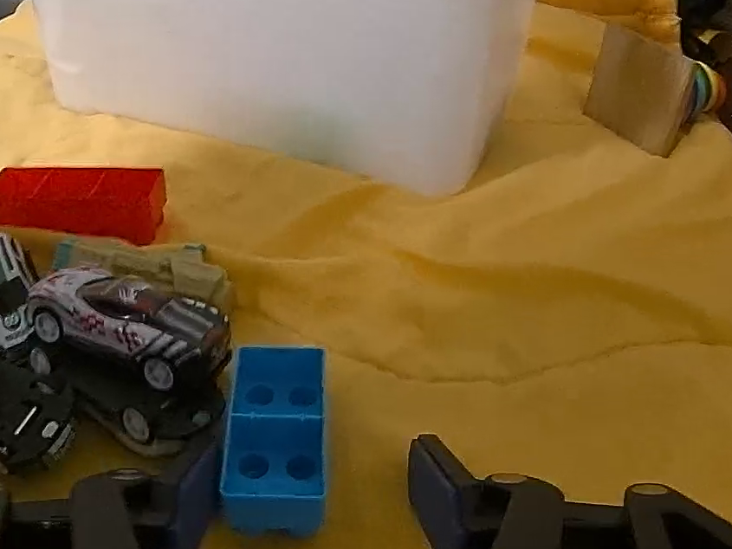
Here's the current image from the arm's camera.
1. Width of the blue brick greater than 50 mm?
No
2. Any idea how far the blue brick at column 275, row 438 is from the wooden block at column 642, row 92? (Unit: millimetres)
290
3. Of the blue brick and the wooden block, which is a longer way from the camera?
wooden block
